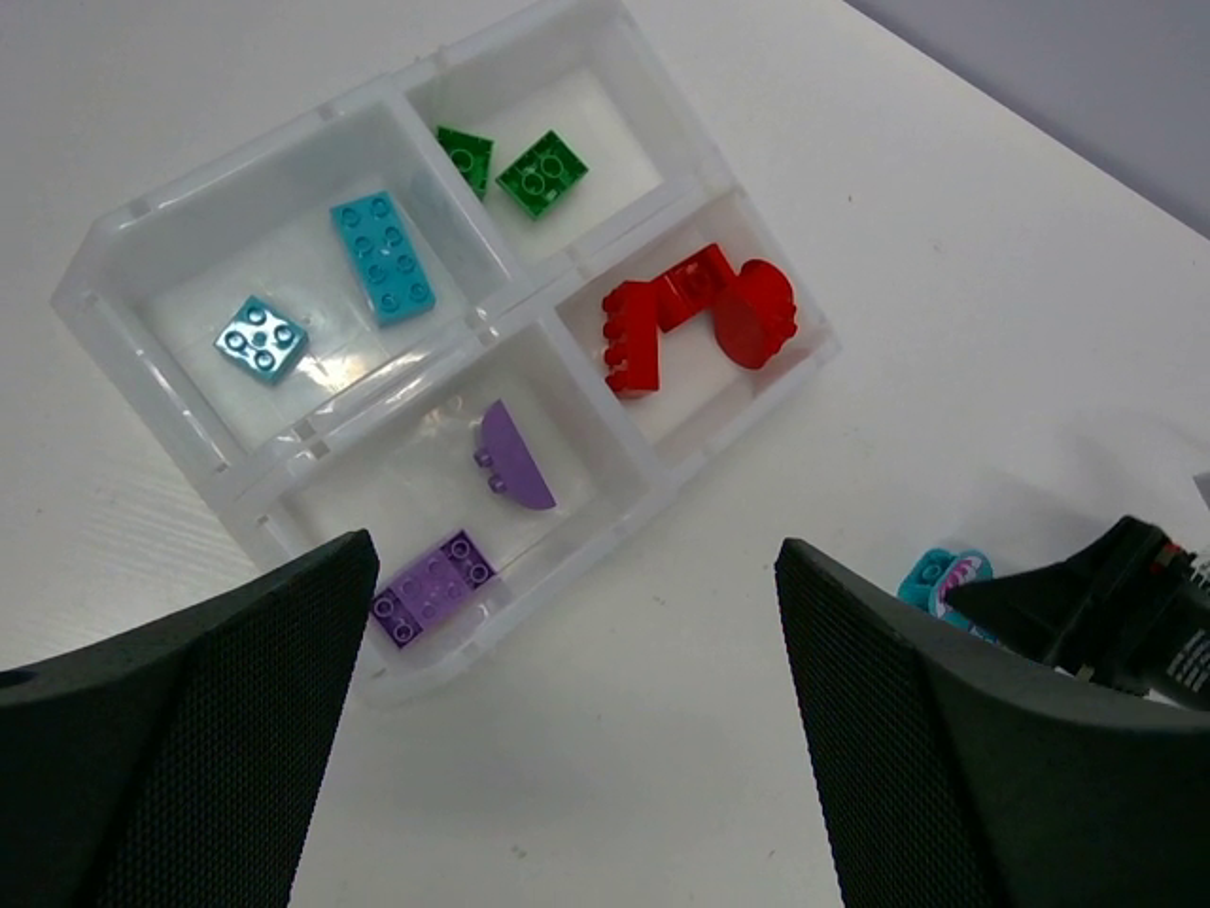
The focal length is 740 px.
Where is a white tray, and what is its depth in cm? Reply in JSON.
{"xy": [602, 93], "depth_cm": 46.2}
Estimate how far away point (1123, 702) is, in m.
0.07
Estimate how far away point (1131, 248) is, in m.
0.62
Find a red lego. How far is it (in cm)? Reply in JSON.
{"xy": [632, 330], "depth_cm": 42.3}
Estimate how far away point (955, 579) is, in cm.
49.0
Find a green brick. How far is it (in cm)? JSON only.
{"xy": [539, 178], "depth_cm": 42.0}
